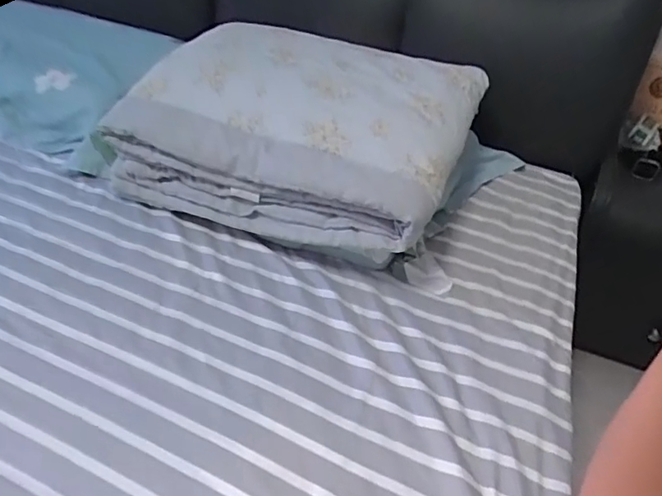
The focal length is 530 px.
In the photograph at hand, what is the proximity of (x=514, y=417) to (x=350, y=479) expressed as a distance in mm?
218

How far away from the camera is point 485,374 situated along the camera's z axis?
27.23 inches

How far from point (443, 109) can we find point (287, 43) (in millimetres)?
333

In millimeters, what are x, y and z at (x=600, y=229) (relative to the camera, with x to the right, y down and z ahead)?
(552, -38, 1084)

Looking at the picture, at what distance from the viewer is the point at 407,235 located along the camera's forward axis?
0.681m

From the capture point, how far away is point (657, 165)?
1.069 meters

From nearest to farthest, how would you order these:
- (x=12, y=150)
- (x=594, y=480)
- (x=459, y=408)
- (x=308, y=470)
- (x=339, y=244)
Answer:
(x=594, y=480) < (x=308, y=470) < (x=459, y=408) < (x=339, y=244) < (x=12, y=150)

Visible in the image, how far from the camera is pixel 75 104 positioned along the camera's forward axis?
3.370 ft

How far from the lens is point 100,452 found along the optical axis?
595 mm

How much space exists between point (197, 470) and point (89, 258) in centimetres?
40.8

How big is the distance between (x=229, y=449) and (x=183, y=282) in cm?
28.6

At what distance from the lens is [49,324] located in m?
0.725

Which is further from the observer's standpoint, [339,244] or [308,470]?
[339,244]

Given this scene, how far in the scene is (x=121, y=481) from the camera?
57.1 centimetres

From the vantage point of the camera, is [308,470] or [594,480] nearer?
[594,480]

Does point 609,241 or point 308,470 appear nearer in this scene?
point 308,470

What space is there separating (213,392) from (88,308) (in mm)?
238

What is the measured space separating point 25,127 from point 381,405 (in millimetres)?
897

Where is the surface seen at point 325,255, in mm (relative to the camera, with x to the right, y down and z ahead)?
(-9, 12, 847)

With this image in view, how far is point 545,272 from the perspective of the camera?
33.59 inches

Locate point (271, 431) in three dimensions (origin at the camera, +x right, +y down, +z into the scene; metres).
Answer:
(-0.070, 0.215, 0.621)

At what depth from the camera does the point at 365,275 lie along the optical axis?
0.817m

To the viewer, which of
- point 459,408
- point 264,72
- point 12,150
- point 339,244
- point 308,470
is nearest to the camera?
point 308,470
